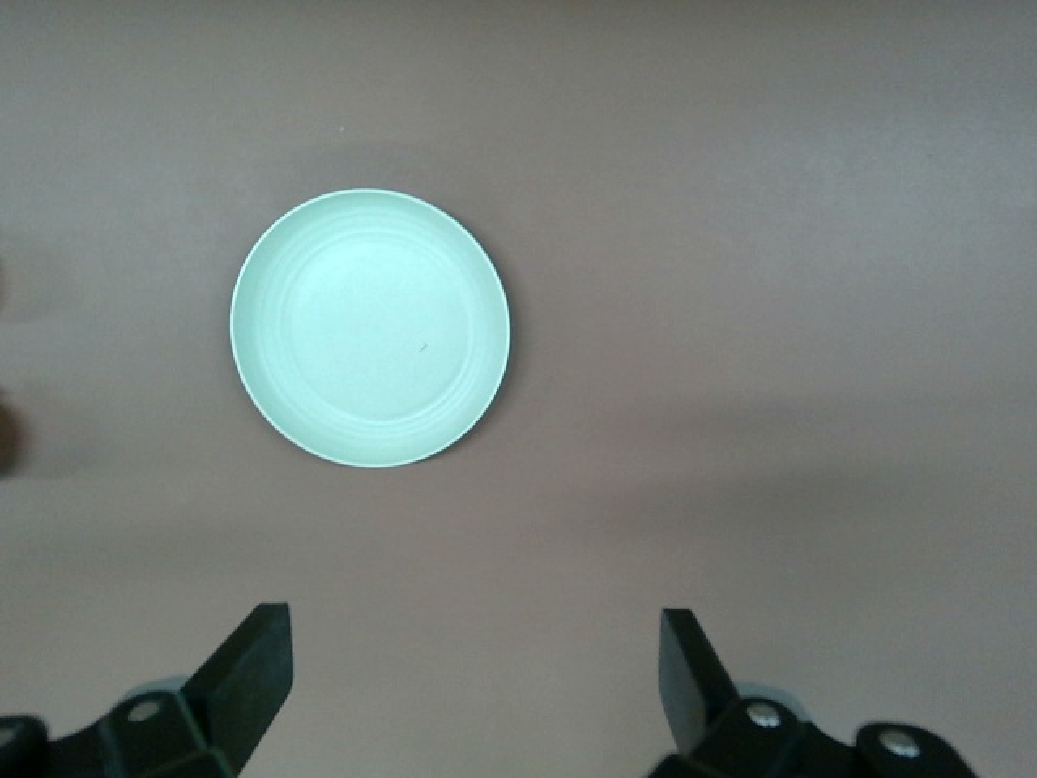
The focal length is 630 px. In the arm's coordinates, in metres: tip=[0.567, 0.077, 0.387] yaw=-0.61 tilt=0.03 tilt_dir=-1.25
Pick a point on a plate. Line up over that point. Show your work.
Plate: pixel (373, 328)
Spot straight below the gripper: (497, 402)
Offset right in the image ≈ -0.102 m
Offset up in the image ≈ 0.066 m
Image right, in the arm's axes = (cos(yaw), sin(yaw)) = (cos(-0.61), sin(-0.61)) = (0.820, -0.573)
Image up, in the arm's axes = (-sin(yaw), cos(yaw)) = (0.573, 0.820)
Move = offset right * image right + offset up * image up = -0.102 * (0.820, -0.573) + 0.066 * (0.573, 0.820) = (-0.046, 0.113) m
New position = tip + move = (0.567, 0.077) + (-0.046, 0.113) = (0.521, 0.190) m
Length of the move = sqrt((-0.046)^2 + 0.113^2) = 0.122 m
Already lined up (within 0.02 m)? 0.122 >= 0.02, so no
